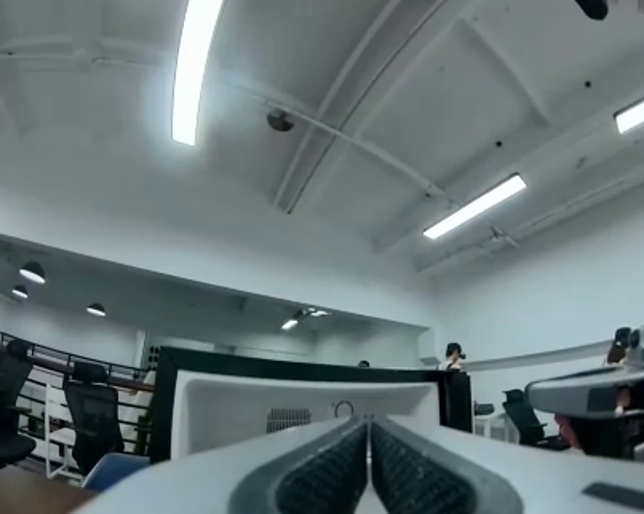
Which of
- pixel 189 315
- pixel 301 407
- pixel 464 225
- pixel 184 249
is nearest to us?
pixel 301 407

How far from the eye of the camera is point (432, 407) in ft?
1.06

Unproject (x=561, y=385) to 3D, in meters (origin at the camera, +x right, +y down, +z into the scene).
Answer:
(0.182, 0.095, 0.112)

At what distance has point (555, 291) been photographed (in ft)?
7.13

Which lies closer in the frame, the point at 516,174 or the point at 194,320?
the point at 516,174

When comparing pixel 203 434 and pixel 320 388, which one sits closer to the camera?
pixel 320 388

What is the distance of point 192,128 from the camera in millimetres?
1672

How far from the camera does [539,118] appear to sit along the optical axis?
1651mm

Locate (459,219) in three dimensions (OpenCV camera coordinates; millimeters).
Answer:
(1416, -437, 2289)

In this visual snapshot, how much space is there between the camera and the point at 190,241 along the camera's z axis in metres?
2.68

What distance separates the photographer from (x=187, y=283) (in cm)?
259.8

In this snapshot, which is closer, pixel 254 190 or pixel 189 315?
pixel 254 190

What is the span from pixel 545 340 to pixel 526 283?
83.6cm

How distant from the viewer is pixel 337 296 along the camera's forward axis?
3.20m

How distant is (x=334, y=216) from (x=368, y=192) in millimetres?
661

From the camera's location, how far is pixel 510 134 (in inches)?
75.23

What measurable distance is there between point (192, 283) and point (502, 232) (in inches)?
145.58

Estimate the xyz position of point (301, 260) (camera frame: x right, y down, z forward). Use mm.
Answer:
(-269, 49, 3154)

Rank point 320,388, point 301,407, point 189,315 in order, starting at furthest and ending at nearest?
point 189,315 → point 301,407 → point 320,388

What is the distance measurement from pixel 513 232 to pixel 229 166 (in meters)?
3.71

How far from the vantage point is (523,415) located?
1.65 metres

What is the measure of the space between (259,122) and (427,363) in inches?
165.56

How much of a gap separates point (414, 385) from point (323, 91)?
2453 millimetres
